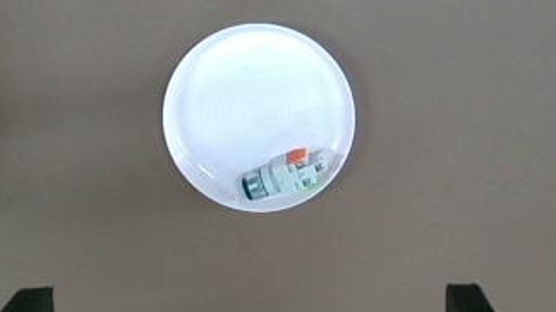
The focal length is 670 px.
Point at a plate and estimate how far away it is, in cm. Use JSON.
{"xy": [258, 98], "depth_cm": 64.5}
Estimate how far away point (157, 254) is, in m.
0.674
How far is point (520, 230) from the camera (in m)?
0.662
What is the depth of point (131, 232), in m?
0.671
